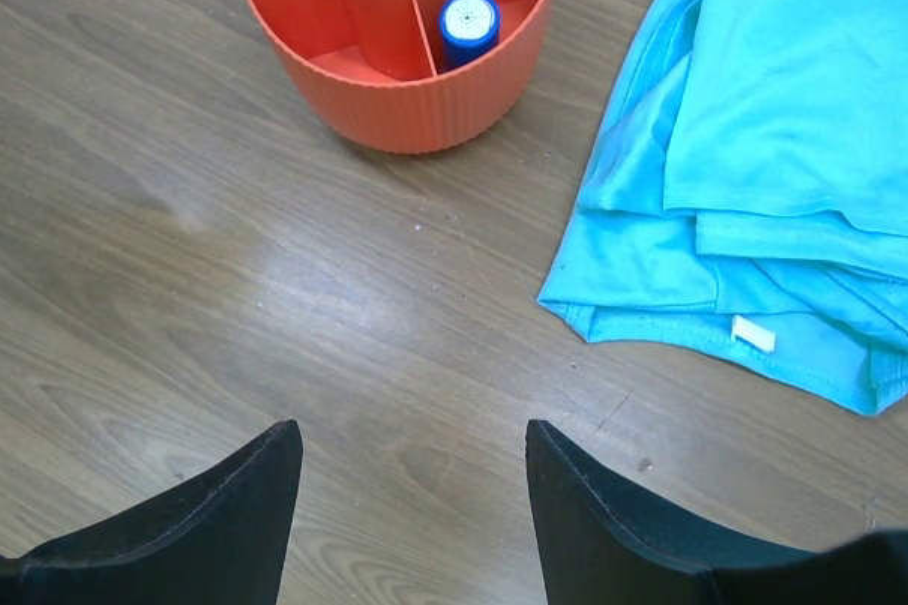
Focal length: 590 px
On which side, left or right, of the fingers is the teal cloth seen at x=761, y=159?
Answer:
right
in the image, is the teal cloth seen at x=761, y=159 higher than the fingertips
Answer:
yes
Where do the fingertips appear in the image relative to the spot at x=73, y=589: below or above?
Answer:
above
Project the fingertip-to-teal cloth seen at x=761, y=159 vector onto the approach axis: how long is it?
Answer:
0.209 metres
